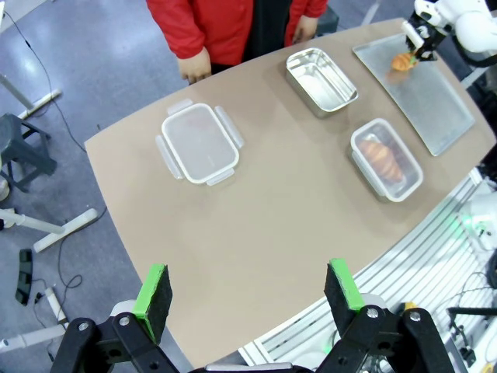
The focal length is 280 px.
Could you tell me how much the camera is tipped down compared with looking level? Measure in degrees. 73
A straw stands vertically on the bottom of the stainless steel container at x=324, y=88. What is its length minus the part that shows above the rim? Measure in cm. 5
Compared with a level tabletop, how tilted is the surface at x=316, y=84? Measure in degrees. 1
